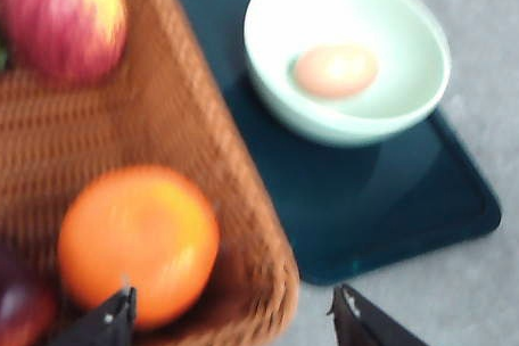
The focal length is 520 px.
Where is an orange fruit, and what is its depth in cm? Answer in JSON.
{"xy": [140, 227], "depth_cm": 23.4}
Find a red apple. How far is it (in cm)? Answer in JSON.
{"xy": [62, 7], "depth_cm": 27.9}
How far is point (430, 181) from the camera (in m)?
0.37
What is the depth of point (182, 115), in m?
0.30
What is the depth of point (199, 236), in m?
0.24
